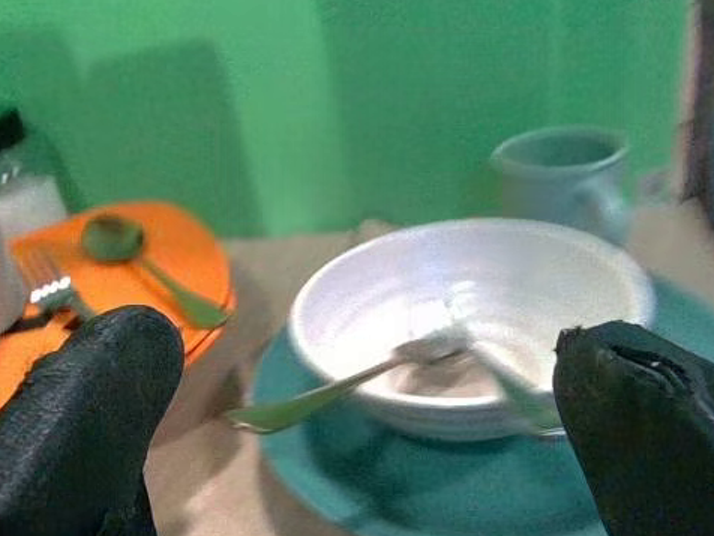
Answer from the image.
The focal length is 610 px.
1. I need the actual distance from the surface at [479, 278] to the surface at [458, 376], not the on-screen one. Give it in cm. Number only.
6.5
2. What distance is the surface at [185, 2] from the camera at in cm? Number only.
46.7
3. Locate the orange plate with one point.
[179, 243]
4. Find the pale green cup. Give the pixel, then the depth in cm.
[566, 179], 38.4 cm
